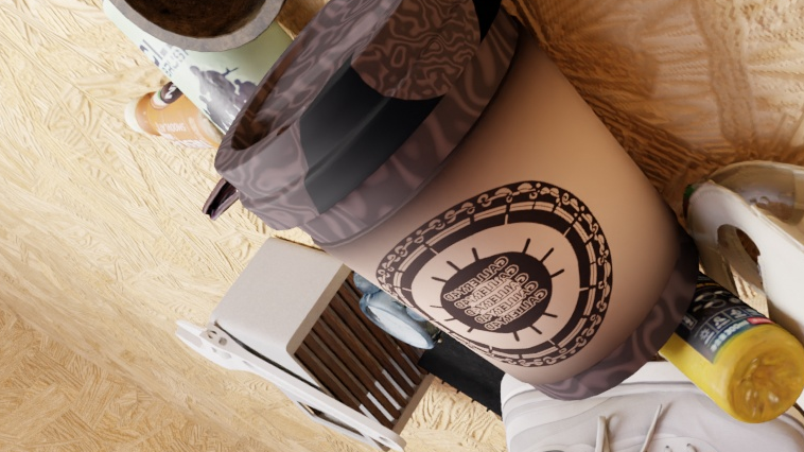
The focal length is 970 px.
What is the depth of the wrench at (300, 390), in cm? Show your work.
Opposite edges: (176, 322), (400, 450)
Real size across the view ≈ 26.6 cm
Apparent size = √((400 - 176)² + (450 - 322)²) = 258 px
Distance from the camera = focal length · real size / apparent size = 970 · 26.6 / 258 = 100.0 cm
